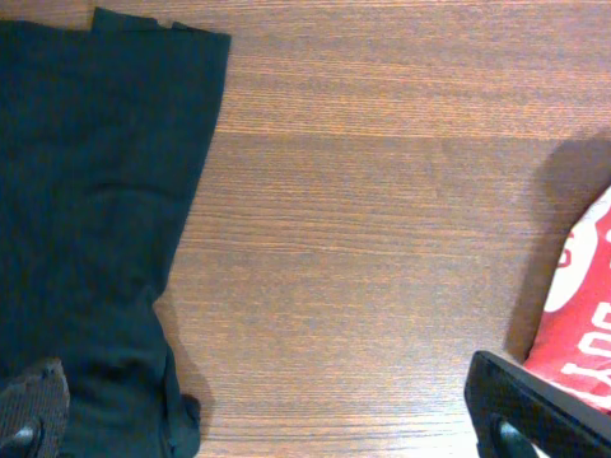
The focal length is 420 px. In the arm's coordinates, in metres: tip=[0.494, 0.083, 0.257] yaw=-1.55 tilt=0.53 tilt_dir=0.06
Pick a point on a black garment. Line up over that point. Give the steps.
Black garment: pixel (74, 112)
Going straight down, the gripper lands at: (275, 290)
Offset right in the picture ≈ -0.178 m
Offset up in the picture ≈ 0.155 m
Picture right, in the arm's axes = (cos(yaw), sin(yaw)) = (cos(-1.55), sin(-1.55)) = (0.021, -1.000)
Picture up, in the arm's axes = (-sin(yaw), cos(yaw)) = (1.000, 0.021)
Move = offset right × picture right + offset up × picture up = -0.178 × (0.021, -1.000) + 0.155 × (1.000, 0.021) = (0.151, 0.181) m
Goal = tip + move = (0.494, 0.083) + (0.151, 0.181) = (0.645, 0.264) m
Distance to move = √(0.151² + 0.181²) = 0.236 m
Lined up to begin with (within 0.02 m)? 0.236 ≥ 0.02, so no
